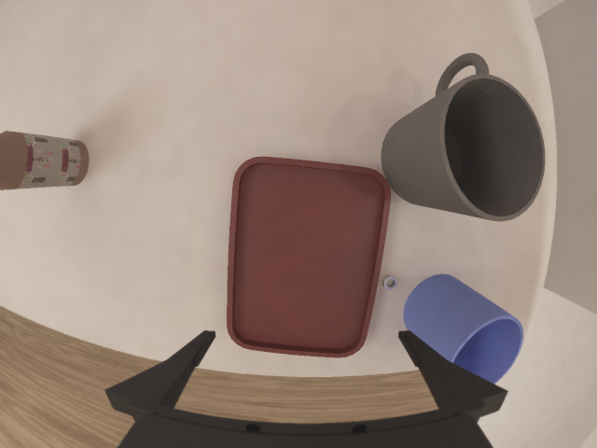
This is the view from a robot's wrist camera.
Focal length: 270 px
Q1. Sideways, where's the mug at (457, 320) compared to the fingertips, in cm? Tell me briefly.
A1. It's 11.5 cm to the right.

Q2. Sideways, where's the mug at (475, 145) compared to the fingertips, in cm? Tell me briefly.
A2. It's 15.3 cm to the right.

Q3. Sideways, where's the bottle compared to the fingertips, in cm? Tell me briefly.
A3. It's 24.7 cm to the left.

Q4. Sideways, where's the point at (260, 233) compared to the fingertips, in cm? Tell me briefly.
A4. It's 4.2 cm to the left.

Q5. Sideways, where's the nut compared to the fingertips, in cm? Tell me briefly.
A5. It's 7.6 cm to the right.

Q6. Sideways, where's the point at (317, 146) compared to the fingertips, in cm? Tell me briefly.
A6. It's 0.9 cm to the right.

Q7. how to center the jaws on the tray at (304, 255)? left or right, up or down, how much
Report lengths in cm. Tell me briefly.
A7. Approximately 0.2 cm to the left and 2.3 cm up.

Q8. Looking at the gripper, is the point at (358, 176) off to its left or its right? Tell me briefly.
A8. The point at (358, 176)? right.

